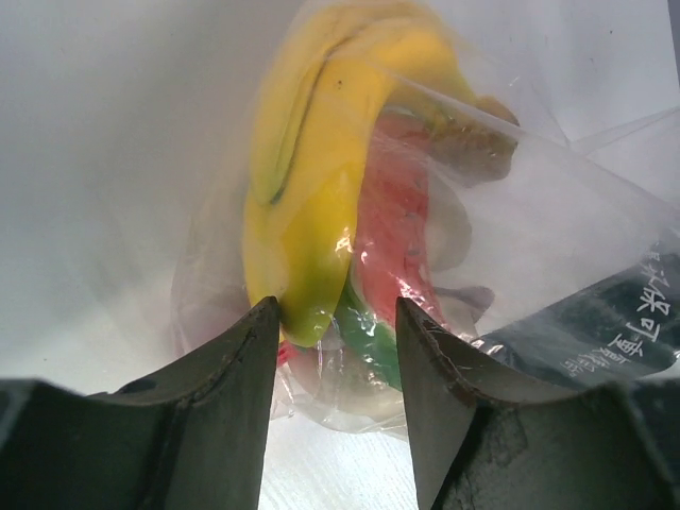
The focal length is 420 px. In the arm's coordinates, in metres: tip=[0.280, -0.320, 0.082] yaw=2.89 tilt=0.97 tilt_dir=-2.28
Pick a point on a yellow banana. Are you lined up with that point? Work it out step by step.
Yellow banana: at (301, 227)
Going straight down, the gripper lands at: (336, 307)
Offset right in the image ~ -0.014 m
Offset up in the image ~ 0.028 m
Image right, in the arm's axes = (cos(yaw), sin(yaw)) = (cos(2.89), sin(2.89)) = (-0.969, 0.249)
Image up, in the arm's axes = (-sin(yaw), cos(yaw)) = (-0.249, -0.969)
Move = offset right * image right + offset up * image up = -0.014 * (-0.969, 0.249) + 0.028 * (-0.249, -0.969) = (0.007, -0.031) m
Goal = tip + move = (0.280, -0.320) + (0.007, -0.031) = (0.287, -0.351) m
Distance to move = sqrt(0.007**2 + (-0.031)**2) = 0.032 m
Lined up (within 0.02 m)? 0.032 >= 0.02, so no
